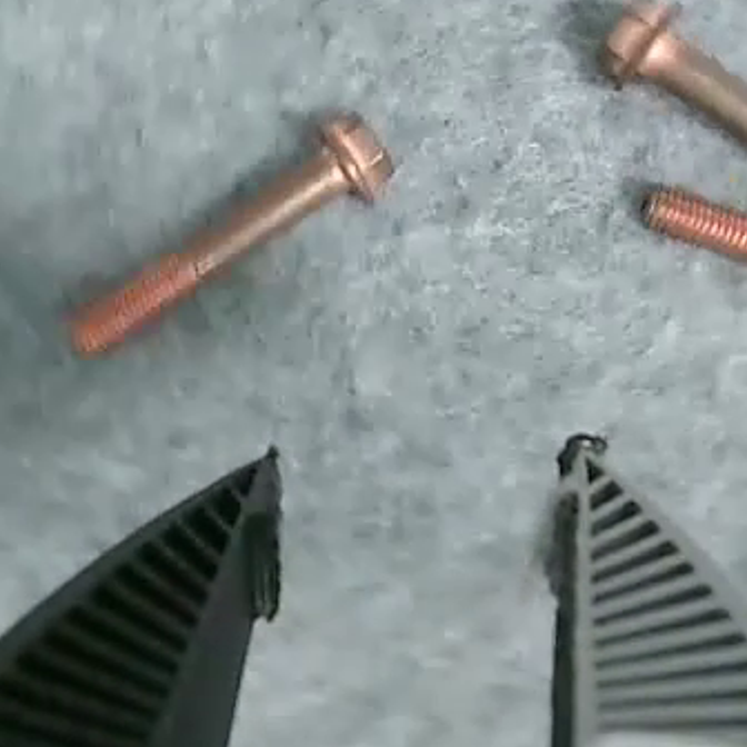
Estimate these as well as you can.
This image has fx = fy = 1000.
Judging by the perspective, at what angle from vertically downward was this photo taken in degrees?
7
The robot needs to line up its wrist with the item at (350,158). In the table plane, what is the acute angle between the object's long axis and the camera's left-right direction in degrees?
35
